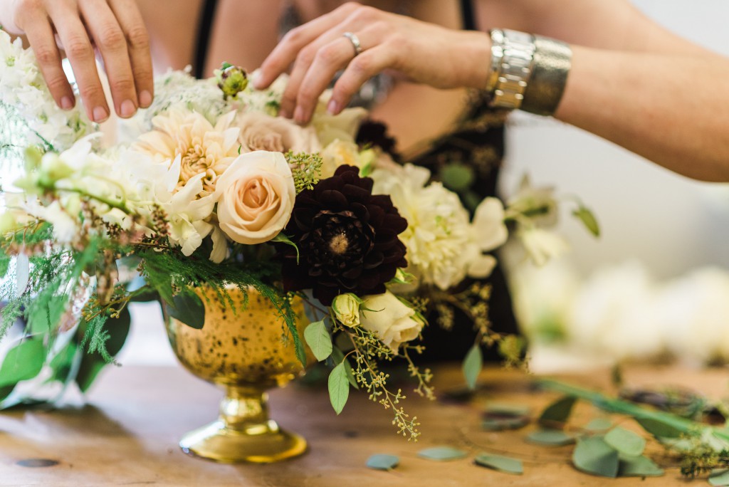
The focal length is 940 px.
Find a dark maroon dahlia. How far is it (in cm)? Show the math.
Position in the image: (343, 238)
Edge pixels: (314, 297), (371, 180)
Apparent size = sqrt((371 - 314)^2 + (297 - 180)^2) = 130 px
Actual size: about 9.5 cm
Distance from the camera = focal length * actual size / apparent size = 940 * 9.5 / 130 = 68.7 cm
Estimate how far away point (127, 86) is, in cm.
75.0
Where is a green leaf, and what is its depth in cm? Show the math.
Position in the image: (112, 347)
Edge pixels: (79, 388), (128, 309)
Apparent size = sqrt((128 - 79)^2 + (388 - 309)^2) = 93 px
Actual size: about 7.8 cm
Distance from the camera = focal length * actual size / apparent size = 940 * 7.8 / 93 = 78.8 cm
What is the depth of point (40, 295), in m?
0.66
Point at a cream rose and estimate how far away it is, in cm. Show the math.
Position in the image: (255, 196)
Edge pixels: (240, 243), (270, 152)
Apparent size = sqrt((270 - 240)^2 + (243 - 152)^2) = 96 px
Actual size: about 6.8 cm
Distance from the camera = focal length * actual size / apparent size = 940 * 6.8 / 96 = 66.6 cm
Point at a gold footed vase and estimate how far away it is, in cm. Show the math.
Position in the image: (240, 375)
Edge pixels: (232, 287), (249, 461)
Apparent size = sqrt((249 - 232)^2 + (461 - 287)^2) = 175 px
Actual size: about 14.0 cm
Distance from the camera = focal length * actual size / apparent size = 940 * 14.0 / 175 = 75.2 cm
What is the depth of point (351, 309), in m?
0.68
